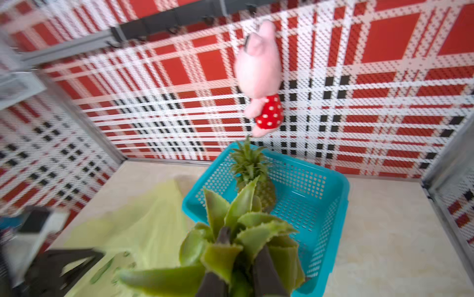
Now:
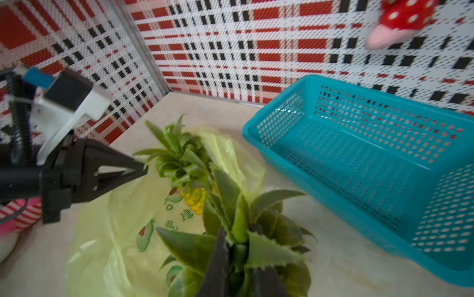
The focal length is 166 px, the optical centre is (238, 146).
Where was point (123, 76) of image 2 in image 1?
[74, 159]
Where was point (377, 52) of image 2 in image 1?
hidden
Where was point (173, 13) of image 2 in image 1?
[118, 105]
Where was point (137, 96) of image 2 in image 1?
[91, 173]
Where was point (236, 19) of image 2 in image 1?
[171, 108]
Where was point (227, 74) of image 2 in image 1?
[174, 142]
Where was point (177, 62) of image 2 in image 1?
[128, 137]
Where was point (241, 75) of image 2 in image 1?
[186, 141]
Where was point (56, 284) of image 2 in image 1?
out of view
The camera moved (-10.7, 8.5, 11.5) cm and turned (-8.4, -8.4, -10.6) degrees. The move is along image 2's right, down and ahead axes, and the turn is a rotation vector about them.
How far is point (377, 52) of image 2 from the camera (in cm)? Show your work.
Same point in image 1: hidden, so can't triangulate
Depth ≈ 36.8 cm
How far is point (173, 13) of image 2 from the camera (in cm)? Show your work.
Same point in image 1: (118, 105)
Lens distortion: small, but non-square pixels can throw off triangulation
Depth ≈ 52.5 cm
